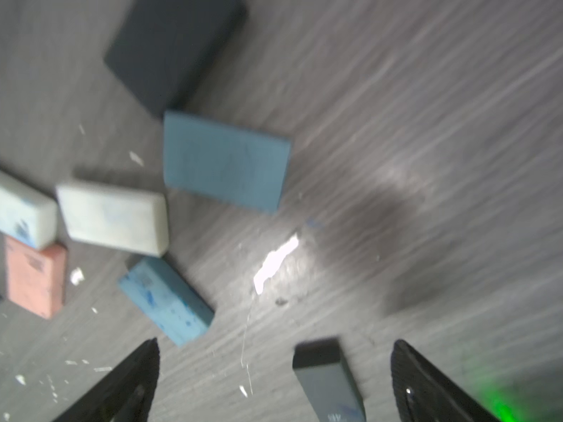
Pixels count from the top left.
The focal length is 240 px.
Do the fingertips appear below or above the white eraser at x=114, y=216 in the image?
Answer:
Below
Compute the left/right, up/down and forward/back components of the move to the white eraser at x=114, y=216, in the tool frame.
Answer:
7.2 centimeters to the left, 4.1 centimeters up, 2.9 centimeters forward
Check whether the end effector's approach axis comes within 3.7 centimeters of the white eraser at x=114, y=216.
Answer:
No
